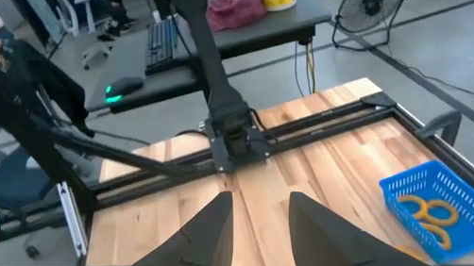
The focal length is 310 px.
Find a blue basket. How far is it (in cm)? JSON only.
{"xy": [429, 180], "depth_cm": 54.0}
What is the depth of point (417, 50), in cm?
248.3
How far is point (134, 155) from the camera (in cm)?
64.0
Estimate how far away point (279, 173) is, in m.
0.661
